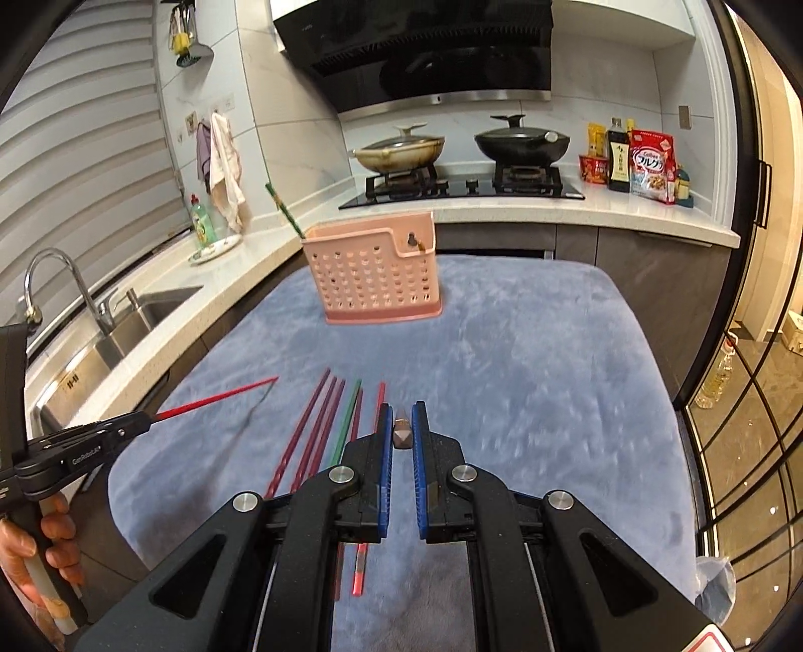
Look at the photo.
the perforated pink plastic basket - width = 180 mm.
camera range to the perforated pink plastic basket = 430 mm.
depth to the brown chopstick = 115 mm.
